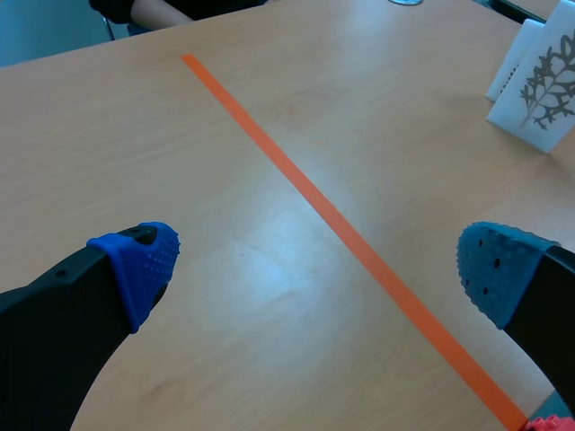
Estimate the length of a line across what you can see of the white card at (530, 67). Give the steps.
True size ≈ 15.1 cm
Opposite edges: (530, 20), (530, 144)
Apparent size = 144 - 20 = 124 px
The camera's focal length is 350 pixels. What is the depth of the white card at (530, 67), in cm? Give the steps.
Distance from the camera = focal length × true size / apparent size = 350 × 15.1 / 124 = 42.6 cm
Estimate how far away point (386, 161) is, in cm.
41.9
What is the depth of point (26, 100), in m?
0.45
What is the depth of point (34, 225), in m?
0.34
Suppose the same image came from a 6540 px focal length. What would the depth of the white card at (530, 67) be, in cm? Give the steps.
Distance from the camera = focal length × true size / apparent size = 6540 × 15.1 / 124 = 796.4 cm
